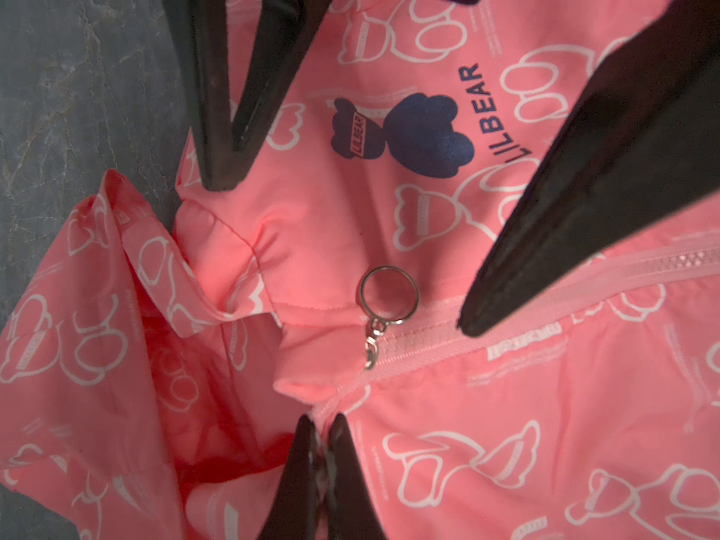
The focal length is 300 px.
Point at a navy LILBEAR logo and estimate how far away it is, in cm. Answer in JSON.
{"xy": [420, 136], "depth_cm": 15.5}
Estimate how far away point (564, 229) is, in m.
0.060
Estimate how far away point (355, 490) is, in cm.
6.5
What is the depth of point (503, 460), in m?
0.129
